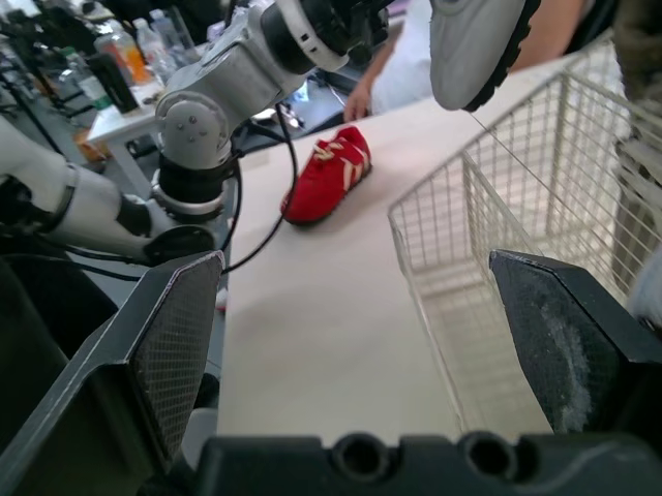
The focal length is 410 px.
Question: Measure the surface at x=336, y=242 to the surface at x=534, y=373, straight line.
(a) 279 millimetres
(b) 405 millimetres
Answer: b

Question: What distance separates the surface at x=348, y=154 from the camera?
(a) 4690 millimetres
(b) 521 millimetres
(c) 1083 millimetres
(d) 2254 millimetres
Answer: b

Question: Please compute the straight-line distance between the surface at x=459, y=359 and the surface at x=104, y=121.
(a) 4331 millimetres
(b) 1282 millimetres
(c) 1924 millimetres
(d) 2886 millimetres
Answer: b

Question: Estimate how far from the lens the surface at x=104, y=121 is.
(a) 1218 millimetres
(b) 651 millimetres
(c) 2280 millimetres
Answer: a

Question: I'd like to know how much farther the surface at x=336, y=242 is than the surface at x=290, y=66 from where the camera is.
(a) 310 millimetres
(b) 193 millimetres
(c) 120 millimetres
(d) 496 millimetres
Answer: b

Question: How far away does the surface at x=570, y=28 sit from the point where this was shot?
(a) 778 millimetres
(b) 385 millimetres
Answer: a

